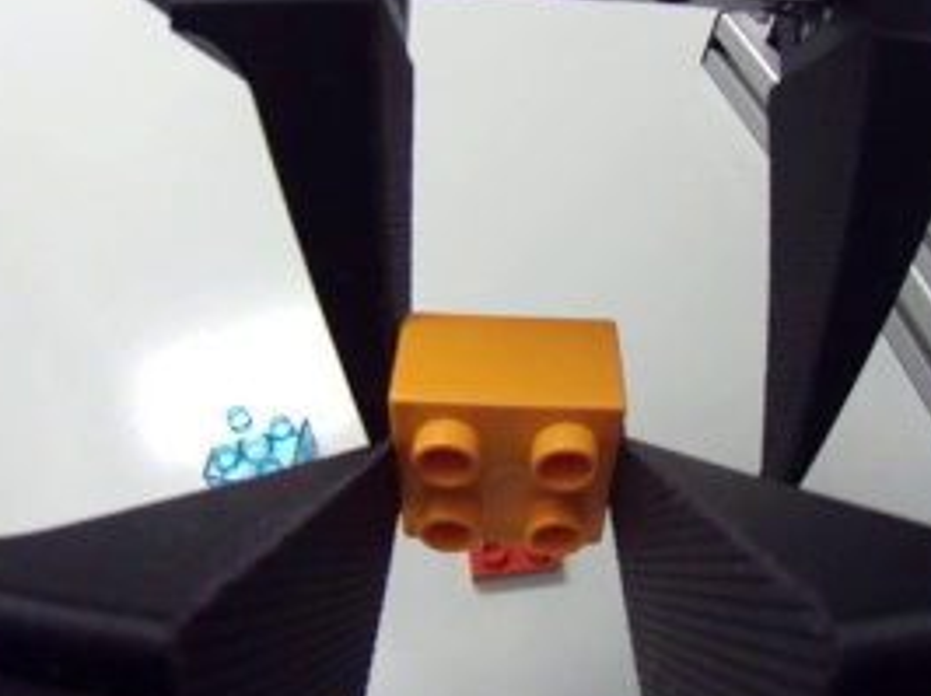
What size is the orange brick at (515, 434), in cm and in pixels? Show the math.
Actual size ≈ 3.2 cm
Opposite edges: (388, 431), (616, 438)
Size in pixels = √((616 - 388)² + (438 - 431)²) = 228 px
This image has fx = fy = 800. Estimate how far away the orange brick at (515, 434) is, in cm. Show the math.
Depth = focal length × actual size / size in pixels = 800 × 3.2 / 228 = 11.2 cm
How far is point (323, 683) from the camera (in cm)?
7.2
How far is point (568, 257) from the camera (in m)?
0.345
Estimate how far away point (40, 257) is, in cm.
31.9
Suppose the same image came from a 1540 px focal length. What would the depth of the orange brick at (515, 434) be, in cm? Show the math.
Depth = focal length × actual size / size in pixels = 1540 × 3.2 / 228 = 21.6 cm
